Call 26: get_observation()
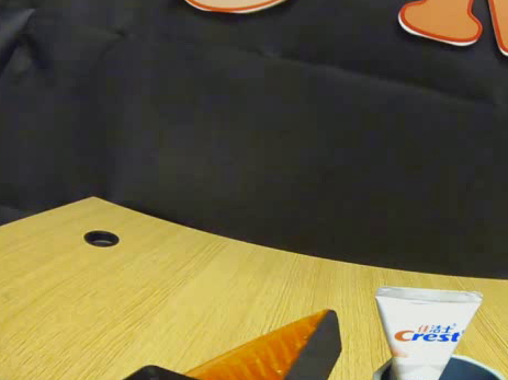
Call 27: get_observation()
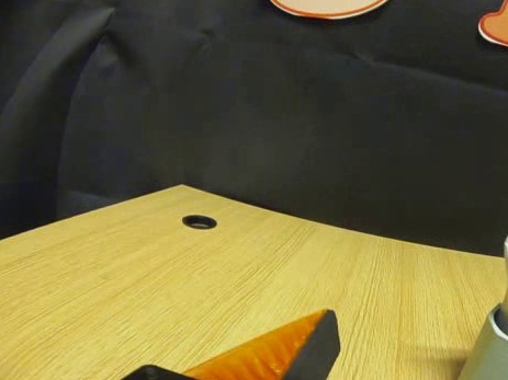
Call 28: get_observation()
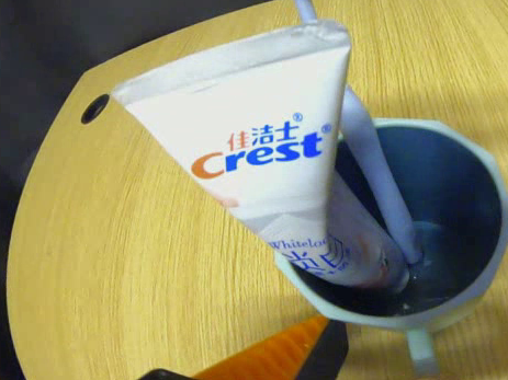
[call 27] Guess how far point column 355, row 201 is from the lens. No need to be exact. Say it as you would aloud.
sixty-one centimetres

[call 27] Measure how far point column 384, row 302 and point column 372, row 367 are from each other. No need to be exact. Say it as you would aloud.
thirteen centimetres

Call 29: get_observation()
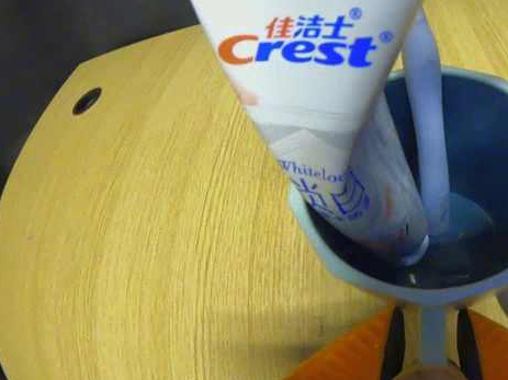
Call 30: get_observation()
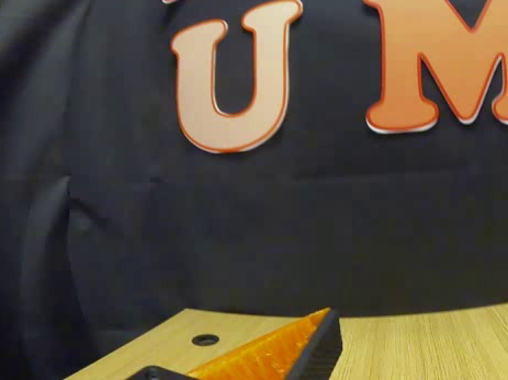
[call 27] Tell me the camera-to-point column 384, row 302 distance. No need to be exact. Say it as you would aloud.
thirty-nine centimetres

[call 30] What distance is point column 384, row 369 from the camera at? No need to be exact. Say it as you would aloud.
forty-four centimetres

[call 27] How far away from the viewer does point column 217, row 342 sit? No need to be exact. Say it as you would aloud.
thirty-one centimetres

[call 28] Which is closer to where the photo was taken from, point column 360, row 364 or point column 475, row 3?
point column 360, row 364

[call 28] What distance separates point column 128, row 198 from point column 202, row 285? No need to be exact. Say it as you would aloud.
fifteen centimetres

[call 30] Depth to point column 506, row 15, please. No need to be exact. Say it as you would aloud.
thirty-seven centimetres

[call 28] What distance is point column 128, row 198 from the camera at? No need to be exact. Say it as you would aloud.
thirty-seven centimetres

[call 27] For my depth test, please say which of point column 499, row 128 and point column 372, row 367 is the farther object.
point column 499, row 128

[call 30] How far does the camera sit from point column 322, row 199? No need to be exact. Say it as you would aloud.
fifty-two centimetres

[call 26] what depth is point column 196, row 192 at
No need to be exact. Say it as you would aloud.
sixty-one centimetres

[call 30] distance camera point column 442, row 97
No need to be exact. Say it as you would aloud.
forty-four centimetres

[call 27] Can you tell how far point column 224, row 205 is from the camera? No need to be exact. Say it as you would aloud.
sixty-eight centimetres

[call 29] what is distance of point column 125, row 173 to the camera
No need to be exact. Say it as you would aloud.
thirty-six centimetres

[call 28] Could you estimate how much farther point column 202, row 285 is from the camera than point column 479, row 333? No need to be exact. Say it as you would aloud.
eleven centimetres

